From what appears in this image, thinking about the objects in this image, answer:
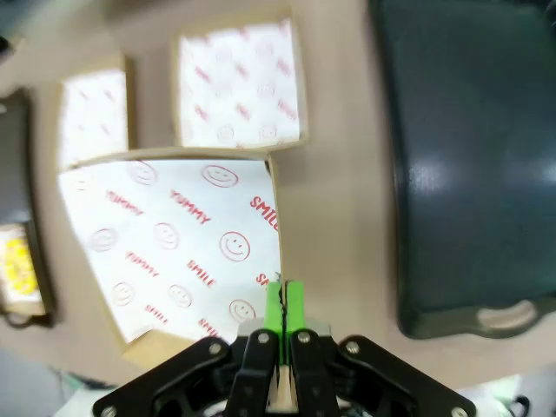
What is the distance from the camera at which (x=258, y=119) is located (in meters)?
0.307

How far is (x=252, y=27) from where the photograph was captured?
0.962 ft

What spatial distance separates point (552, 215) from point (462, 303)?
15.4 centimetres

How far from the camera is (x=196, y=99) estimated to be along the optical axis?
1.021 ft

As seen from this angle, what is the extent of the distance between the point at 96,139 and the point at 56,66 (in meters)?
0.159

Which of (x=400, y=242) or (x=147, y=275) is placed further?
(x=400, y=242)

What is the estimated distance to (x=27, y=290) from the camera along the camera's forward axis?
37.0 centimetres

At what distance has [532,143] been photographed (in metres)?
0.260

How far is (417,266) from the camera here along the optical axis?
303 mm

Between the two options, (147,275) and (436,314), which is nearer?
(147,275)

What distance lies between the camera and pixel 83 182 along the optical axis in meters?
0.158

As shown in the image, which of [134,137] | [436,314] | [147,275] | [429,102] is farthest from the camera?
[134,137]

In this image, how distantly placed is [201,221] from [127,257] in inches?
2.32

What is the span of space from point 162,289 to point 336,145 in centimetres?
21.5

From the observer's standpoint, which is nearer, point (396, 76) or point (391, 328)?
point (396, 76)

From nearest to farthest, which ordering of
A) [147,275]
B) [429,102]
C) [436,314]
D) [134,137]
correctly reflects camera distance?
1. [147,275]
2. [429,102]
3. [436,314]
4. [134,137]

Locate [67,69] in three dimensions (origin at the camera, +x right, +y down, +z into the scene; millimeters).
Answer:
(-300, -208, 341)

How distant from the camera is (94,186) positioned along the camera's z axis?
0.516ft

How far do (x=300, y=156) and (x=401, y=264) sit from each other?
0.493 ft

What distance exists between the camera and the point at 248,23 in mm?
295

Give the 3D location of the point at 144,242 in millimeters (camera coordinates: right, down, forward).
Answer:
(-73, 15, 161)

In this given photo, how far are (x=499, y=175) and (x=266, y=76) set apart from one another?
0.874 feet

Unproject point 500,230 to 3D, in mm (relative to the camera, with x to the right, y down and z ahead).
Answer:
(240, 17, 282)
